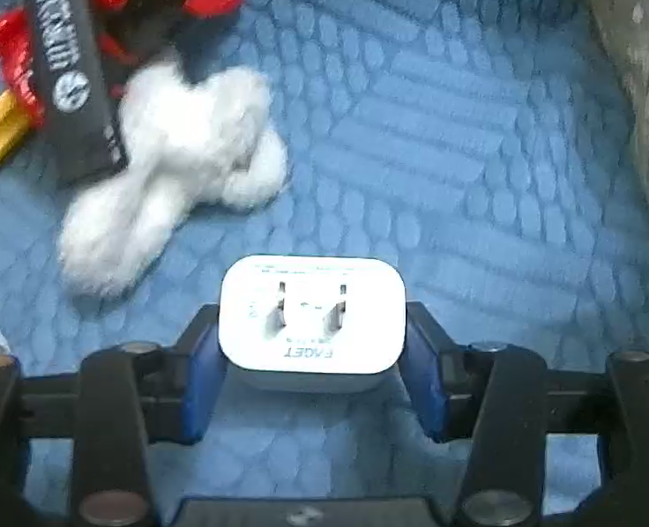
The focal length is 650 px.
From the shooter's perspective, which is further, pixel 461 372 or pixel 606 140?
pixel 606 140

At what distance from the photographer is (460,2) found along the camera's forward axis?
0.829 feet

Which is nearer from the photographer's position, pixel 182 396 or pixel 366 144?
pixel 182 396

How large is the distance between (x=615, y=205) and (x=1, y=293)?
8.82 inches

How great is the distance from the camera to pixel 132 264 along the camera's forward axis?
206mm

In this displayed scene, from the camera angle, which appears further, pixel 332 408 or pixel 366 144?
pixel 366 144

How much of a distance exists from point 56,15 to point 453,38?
0.16 metres

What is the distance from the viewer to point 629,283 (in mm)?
196

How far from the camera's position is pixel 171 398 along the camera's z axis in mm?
99

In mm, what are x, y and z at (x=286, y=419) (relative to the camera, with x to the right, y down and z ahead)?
(-11, 47, 192)

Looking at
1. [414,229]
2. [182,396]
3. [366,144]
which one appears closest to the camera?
[182,396]

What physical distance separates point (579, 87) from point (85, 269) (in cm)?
19.1

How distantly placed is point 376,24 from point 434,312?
126 mm

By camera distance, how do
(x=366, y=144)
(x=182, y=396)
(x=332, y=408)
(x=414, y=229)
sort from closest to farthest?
(x=182, y=396), (x=332, y=408), (x=414, y=229), (x=366, y=144)

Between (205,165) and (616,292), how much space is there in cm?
13.9

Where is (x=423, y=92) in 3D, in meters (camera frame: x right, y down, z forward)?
(0.039, -0.066, 0.248)

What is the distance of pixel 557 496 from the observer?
161mm

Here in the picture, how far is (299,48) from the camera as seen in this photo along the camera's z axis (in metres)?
0.26

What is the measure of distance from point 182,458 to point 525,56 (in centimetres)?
19.8

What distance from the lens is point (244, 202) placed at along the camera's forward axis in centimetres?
22.1

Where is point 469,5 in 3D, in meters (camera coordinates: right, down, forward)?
(0.062, -0.106, 0.253)

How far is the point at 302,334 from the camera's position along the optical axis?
0.13m

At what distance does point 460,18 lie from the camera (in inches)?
10.14
